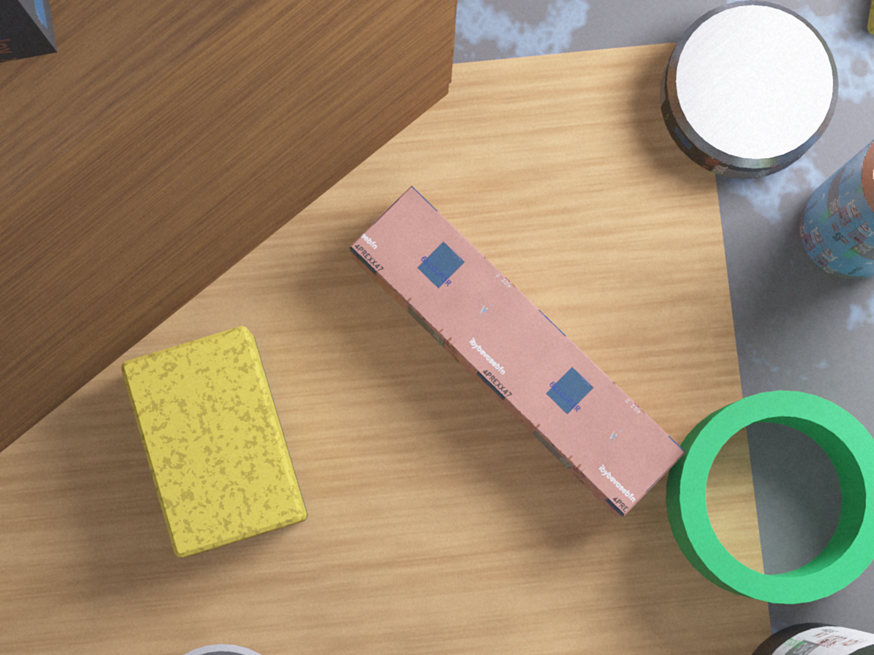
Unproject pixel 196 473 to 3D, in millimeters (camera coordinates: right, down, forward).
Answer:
(-114, 69, 836)

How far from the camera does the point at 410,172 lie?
35.19 inches

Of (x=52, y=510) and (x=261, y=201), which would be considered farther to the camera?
(x=52, y=510)

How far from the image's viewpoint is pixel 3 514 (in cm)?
87.2

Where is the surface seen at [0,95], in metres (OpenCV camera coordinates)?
(-0.138, -0.073, 0.556)

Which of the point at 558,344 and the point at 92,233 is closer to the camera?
the point at 92,233

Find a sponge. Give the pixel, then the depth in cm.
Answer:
(213, 442), 83.8 cm

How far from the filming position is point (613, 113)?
0.90 m

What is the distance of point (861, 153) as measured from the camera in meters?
0.78

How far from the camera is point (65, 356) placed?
0.80 metres

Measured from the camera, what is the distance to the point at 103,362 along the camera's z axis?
2.837 feet

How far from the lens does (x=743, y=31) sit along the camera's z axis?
0.87 metres

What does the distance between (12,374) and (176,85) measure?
22.6cm

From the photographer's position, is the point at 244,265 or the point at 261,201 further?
the point at 244,265

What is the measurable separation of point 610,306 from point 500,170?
8.9 cm

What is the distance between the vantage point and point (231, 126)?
0.66m

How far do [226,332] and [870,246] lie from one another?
0.30 metres

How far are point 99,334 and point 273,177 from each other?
0.11 m
